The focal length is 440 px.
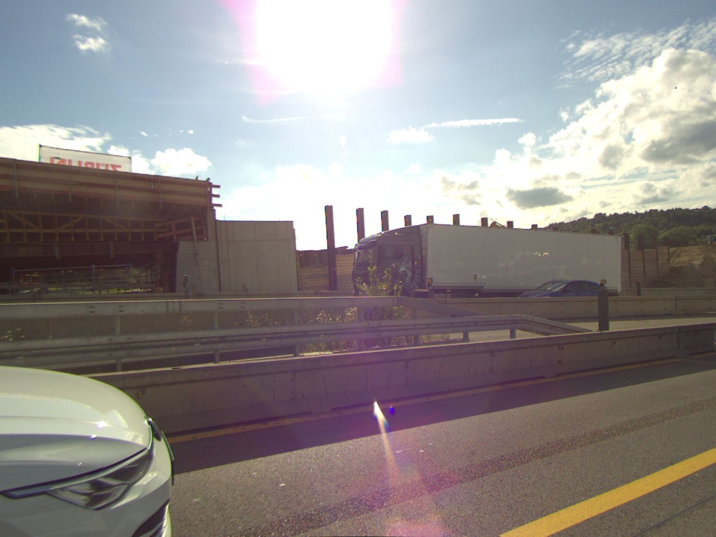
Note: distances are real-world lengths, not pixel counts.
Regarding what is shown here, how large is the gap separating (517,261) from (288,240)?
12.9m

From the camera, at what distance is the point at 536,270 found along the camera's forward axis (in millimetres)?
23767

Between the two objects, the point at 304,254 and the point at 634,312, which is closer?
the point at 634,312

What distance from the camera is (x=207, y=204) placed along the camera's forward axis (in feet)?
73.9

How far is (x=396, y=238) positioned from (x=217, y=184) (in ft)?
31.7

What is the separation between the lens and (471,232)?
22.1 metres

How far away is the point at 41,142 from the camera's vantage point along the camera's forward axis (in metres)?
18.8

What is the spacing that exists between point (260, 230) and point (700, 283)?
1739 inches

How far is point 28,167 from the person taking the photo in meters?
18.5

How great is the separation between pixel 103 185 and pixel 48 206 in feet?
8.88

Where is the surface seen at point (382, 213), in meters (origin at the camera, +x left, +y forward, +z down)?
(-1.61, 28.90, -3.44)

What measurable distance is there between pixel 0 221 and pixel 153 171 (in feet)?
26.4

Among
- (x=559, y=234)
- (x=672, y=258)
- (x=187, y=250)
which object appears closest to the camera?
(x=187, y=250)

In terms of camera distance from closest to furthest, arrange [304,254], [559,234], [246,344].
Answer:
[246,344] → [559,234] → [304,254]

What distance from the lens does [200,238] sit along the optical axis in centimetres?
2306

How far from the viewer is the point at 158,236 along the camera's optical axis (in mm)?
25225

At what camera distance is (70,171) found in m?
19.3

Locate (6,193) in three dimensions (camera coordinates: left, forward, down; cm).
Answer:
(1502, 1903, -307)

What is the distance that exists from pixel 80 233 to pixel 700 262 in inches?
2218

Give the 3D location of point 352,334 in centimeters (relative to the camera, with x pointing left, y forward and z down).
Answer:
(10, 773, 111)

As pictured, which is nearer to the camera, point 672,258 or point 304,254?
point 304,254

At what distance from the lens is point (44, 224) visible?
22.8 meters

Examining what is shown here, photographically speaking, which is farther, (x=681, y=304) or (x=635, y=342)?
(x=681, y=304)
